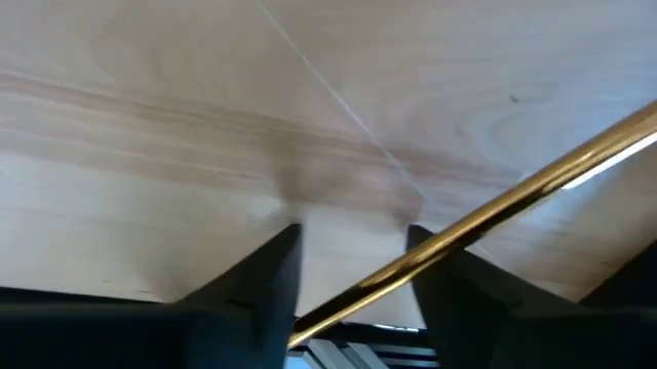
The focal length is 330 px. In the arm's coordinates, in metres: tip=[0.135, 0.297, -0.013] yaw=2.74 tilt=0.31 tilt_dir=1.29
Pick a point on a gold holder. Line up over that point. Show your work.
Gold holder: at (513, 200)
Where the gripper would land: (359, 239)
Offset right in the image ≈ 0.033 m
Offset up in the image ≈ 0.029 m
Image right, in the arm's axes = (cos(yaw), sin(yaw)) = (cos(2.74), sin(2.74)) = (-0.920, 0.391)
Image up, in the arm's axes = (-sin(yaw), cos(yaw)) = (-0.391, -0.920)
Move = offset right * image right + offset up * image up = 0.033 * (-0.920, 0.391) + 0.029 * (-0.391, -0.920) = (-0.042, -0.014) m
Goal = tip + move = (0.135, 0.297) + (-0.042, -0.014) = (0.093, 0.283) m
Distance to move = sqrt((-0.042)^2 + (-0.014)^2) = 0.044 m
Already lined up (within 0.02 m)? 0.044 >= 0.02, so no
